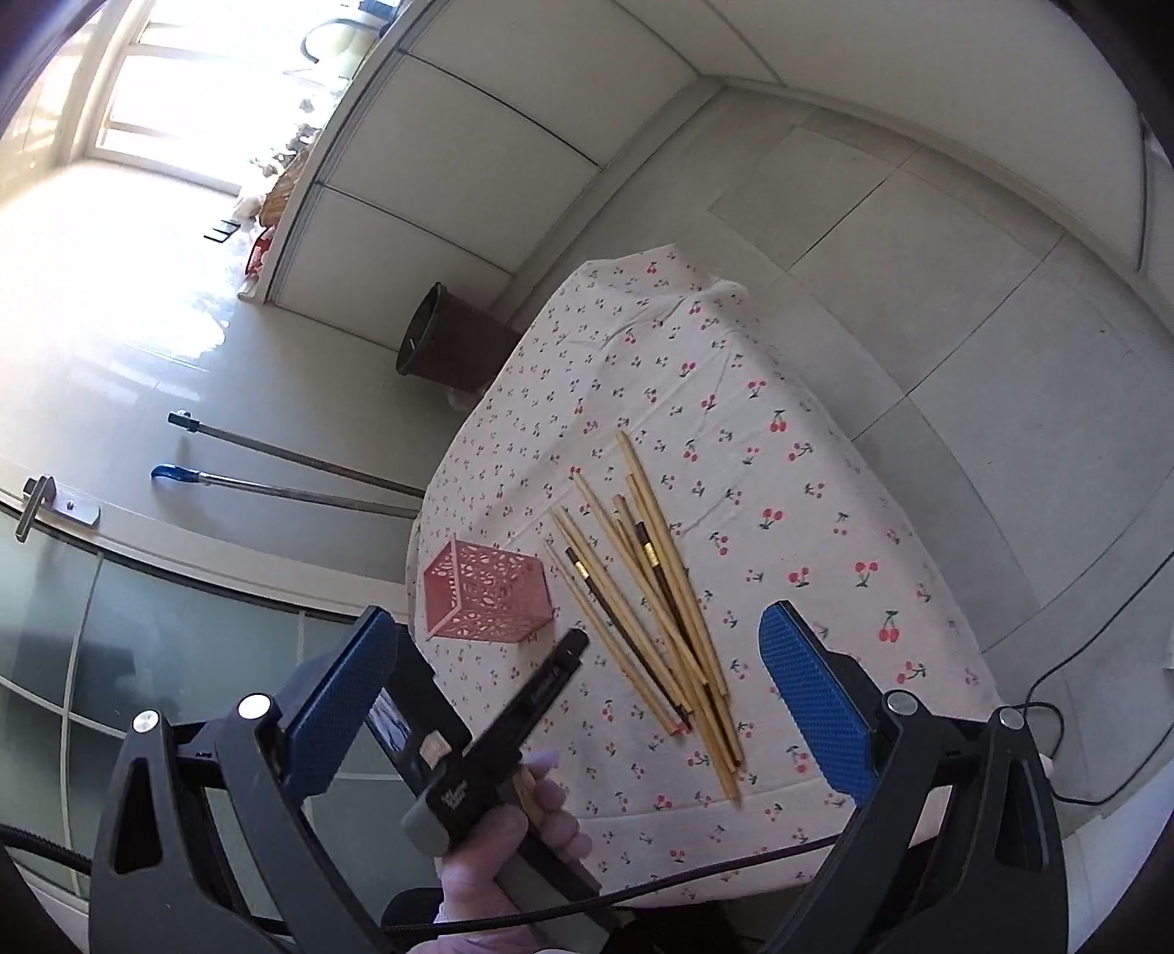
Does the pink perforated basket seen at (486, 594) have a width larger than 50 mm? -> Yes.
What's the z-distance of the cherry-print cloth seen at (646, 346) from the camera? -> Depth: 41.8 cm.
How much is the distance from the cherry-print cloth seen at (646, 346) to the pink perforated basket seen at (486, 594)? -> approx 27.4 cm
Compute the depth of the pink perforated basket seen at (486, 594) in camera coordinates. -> The depth is 38.3 cm.
